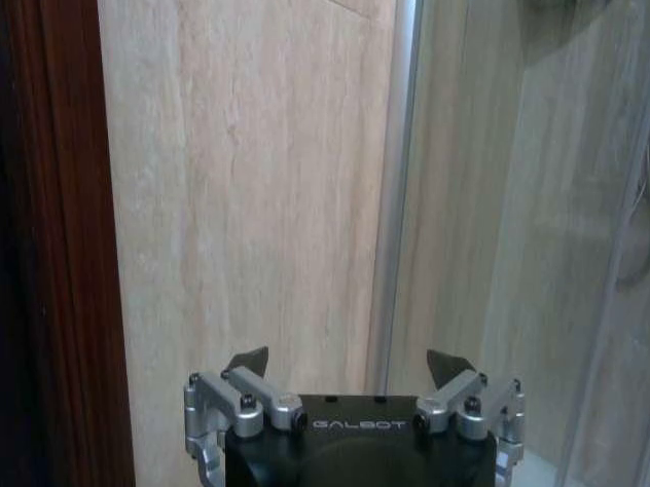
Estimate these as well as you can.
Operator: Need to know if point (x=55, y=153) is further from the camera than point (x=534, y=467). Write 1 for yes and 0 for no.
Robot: 0
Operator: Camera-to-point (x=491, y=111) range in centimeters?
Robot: ~54.3cm
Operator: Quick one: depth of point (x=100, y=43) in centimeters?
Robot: ~30.5cm
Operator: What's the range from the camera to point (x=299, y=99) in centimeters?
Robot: ~49.2cm
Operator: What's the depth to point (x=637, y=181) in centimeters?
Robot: ~43.2cm
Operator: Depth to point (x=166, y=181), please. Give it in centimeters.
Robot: ~38.1cm
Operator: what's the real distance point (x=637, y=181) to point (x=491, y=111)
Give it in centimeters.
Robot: ~20.7cm
